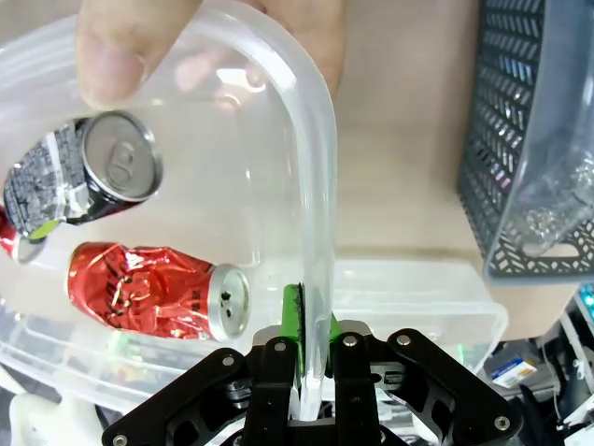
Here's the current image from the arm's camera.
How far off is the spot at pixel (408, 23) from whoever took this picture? 24.8 cm
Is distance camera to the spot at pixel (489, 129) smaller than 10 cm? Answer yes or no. No
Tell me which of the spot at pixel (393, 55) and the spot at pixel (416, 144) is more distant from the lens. The spot at pixel (416, 144)
